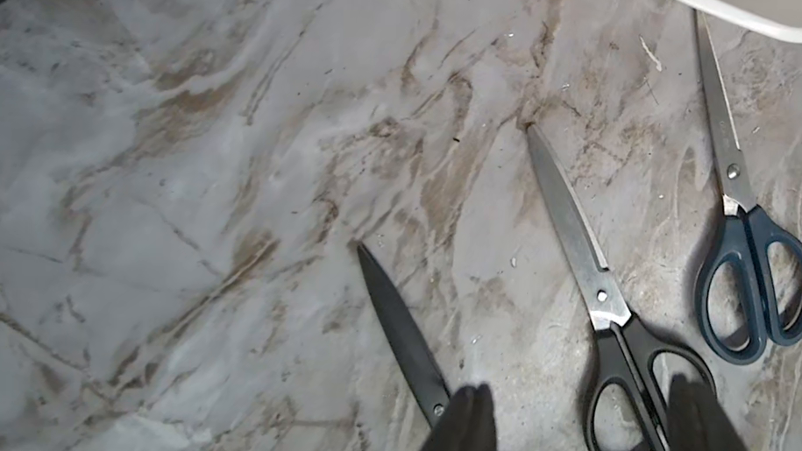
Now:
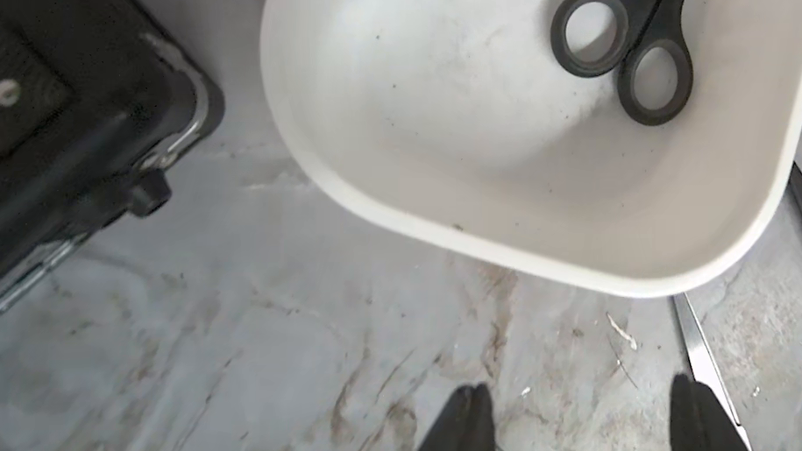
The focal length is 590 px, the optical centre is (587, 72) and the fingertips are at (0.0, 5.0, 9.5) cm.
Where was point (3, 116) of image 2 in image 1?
out of view
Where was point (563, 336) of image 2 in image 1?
[601, 46]
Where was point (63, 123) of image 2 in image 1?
out of view
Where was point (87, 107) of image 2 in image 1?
out of view
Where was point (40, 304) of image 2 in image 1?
out of view
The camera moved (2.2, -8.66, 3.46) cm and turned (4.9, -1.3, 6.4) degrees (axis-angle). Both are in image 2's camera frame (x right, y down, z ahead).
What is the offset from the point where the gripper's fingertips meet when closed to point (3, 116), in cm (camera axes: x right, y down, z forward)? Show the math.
Same point in image 1: out of view, so can't triangulate
Depth ≈ 14.0 cm
Right of the camera = (x − centre x) × depth / focal length = (3 − 587) × 14.0 / 590 = -13.9 cm
Down from the camera = (y − centre y) × depth / focal length = (116 − 72) × 14.0 / 590 = 1.0 cm
Offset = (right, down, depth) − fingertips = (-13.9, 1.0, 14.0) − (0.0, 5.0, 9.5) = (-13.9, -4.0, 4.5) cm
Between the fingers? no
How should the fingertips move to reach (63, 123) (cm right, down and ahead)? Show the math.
Same point in image 1: out of view, so can't triangulate
Depth ≈ 14.4 cm
Right of the camera = (x − centre x) × depth / focal length = (63 − 587) × 14.4 / 590 = -12.8 cm
Down from the camera = (y − centre y) × depth / focal length = (123 − 72) × 14.4 / 590 = 1.2 cm
Offset = (right, down, depth) − fingertips = (-12.8, 1.2, 14.4) − (0.0, 5.0, 9.5) = (-12.8, -3.8, 4.9) cm
Between the fingers? no
